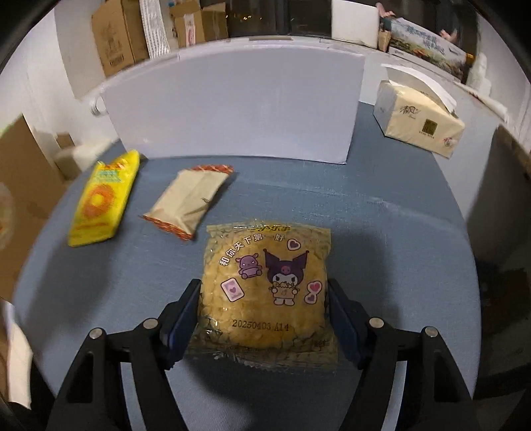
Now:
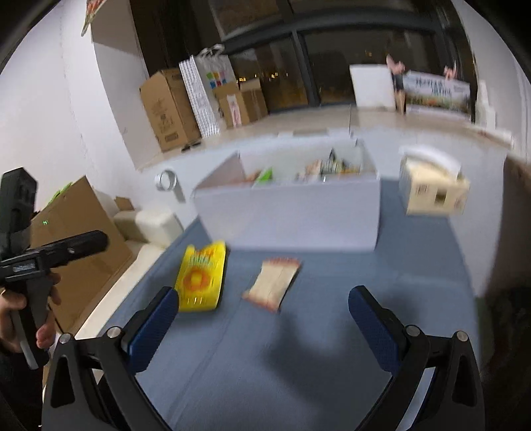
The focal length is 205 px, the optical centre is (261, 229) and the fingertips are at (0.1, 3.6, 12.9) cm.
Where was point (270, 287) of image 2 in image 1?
[182, 200]
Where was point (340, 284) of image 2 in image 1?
[292, 202]
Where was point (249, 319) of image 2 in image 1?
[150, 251]
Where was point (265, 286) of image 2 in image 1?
[175, 200]
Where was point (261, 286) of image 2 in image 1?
[170, 200]
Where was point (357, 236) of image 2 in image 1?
[325, 143]
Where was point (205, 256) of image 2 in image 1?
[112, 172]
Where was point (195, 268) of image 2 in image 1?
[98, 188]
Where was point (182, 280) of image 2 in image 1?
[81, 205]
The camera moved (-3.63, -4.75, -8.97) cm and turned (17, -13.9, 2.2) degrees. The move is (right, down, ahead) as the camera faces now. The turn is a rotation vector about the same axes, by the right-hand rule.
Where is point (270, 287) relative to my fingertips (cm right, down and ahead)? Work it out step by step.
Same point in image 1: (182, 200)
Lens distortion: too large to triangulate
Estimated depth ≈ 25.6 cm
Right of the camera ≈ 1.2 cm
Down from the camera ≈ 7.5 cm
From the fingertips = (right, down, depth) − fingertips = (1.2, 7.5, 25.6) − (0.1, 3.6, 12.9) = (1.1, 3.9, 12.7) cm
Between the fingers? no
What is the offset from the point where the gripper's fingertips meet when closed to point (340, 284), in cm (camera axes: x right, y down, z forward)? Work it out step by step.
Same point in image 1: (292, 202)
Lens distortion: too large to triangulate
Estimated depth ≈ 24.7 cm
Right of the camera ≈ 10.2 cm
Down from the camera ≈ 7.3 cm
From the fingertips = (right, down, depth) − fingertips = (10.2, 7.3, 24.7) − (0.1, 3.6, 12.9) = (10.1, 3.7, 11.8) cm
Between the fingers? no
